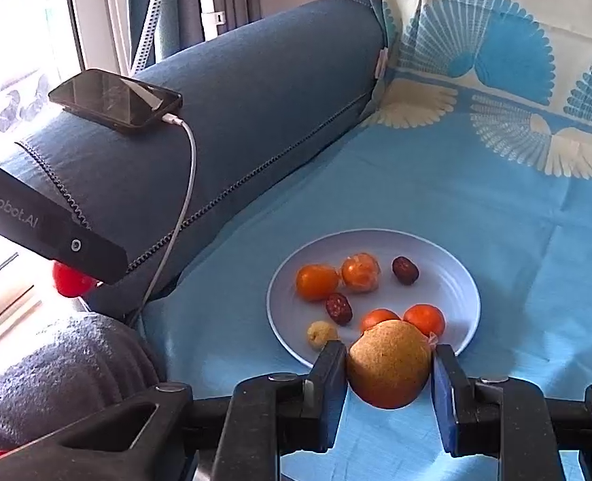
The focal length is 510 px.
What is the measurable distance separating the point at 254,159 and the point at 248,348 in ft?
0.80

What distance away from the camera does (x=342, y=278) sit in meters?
0.49

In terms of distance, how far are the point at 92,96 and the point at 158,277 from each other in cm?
20.7

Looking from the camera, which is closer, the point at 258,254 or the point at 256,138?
the point at 258,254

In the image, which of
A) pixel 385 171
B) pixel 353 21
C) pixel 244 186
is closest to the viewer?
pixel 244 186

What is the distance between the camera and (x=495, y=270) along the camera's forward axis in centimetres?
49.1

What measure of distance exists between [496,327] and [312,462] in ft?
0.68

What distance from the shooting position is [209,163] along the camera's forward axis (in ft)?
1.74

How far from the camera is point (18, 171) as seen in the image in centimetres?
41.9

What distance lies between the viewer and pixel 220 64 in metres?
0.58

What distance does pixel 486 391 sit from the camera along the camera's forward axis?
3.64 inches

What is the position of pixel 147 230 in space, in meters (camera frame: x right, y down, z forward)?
(-0.143, -0.009, 0.474)

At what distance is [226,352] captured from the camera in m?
0.44

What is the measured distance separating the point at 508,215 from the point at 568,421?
51.8cm

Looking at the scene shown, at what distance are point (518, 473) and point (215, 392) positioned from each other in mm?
377

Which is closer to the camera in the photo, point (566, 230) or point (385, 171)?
point (566, 230)

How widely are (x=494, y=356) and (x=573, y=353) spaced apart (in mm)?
72

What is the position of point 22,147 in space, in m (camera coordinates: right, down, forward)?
(-0.274, -0.088, 0.446)

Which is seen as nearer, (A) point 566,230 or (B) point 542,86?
(A) point 566,230

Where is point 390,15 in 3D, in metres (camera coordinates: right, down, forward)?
(0.143, -0.367, 0.765)

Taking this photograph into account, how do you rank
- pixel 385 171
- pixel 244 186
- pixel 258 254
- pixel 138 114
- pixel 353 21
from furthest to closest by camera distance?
pixel 353 21, pixel 385 171, pixel 244 186, pixel 258 254, pixel 138 114

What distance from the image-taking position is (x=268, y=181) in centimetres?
62.6

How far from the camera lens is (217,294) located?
1.559 ft
